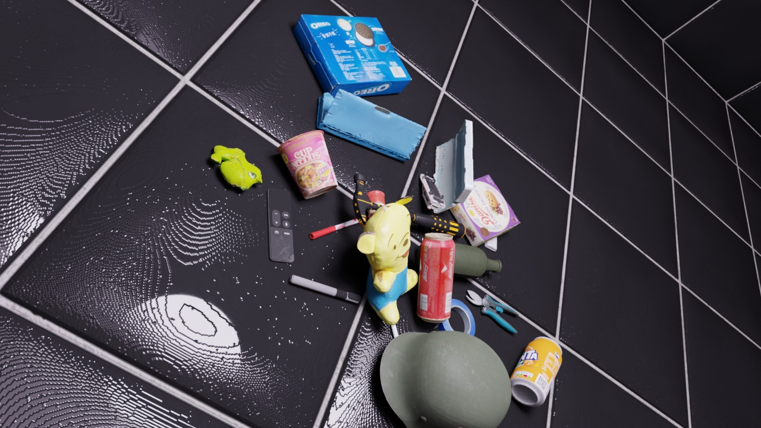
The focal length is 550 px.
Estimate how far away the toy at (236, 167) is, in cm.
99.0
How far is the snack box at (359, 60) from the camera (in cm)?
128.3
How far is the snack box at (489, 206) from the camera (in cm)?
130.2
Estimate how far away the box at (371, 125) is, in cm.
119.5
